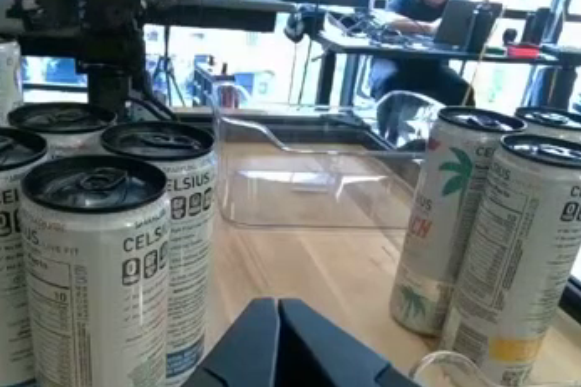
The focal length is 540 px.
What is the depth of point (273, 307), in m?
0.100
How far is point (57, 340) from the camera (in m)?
0.210
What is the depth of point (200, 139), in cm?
26.1
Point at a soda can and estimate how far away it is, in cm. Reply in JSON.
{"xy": [550, 170], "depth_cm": 27.5}
